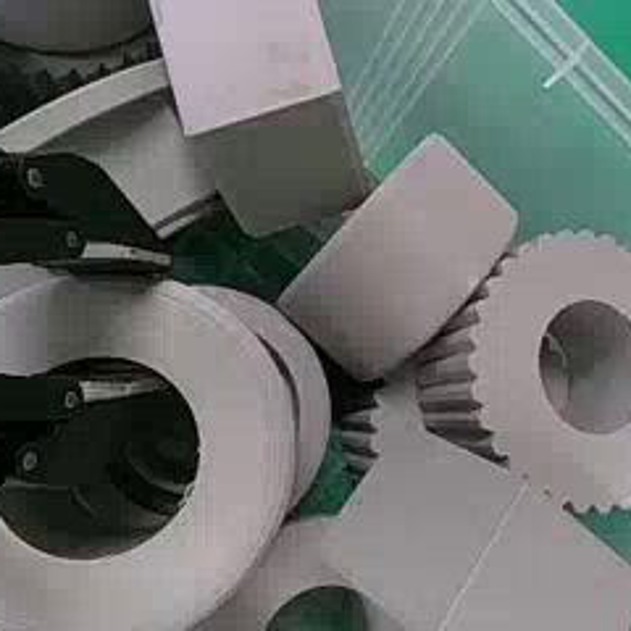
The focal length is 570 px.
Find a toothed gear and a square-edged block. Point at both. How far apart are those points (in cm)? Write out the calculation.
Toothed gear: at (492, 395), depth ≈ 19.5 cm
Square-edged block: at (411, 532), depth ≈ 15.8 cm
Difference in the image plane ≈ 4.4 cm
Depth difference = 19.5 - 15.8 = 3.7 cm
Straight-line distance = √(difference in the image plane² + depth difference²) = √(4.4² + 3.7²) = 5.7 cm
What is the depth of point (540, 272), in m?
0.21
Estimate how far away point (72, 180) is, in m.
0.12
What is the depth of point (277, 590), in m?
0.21
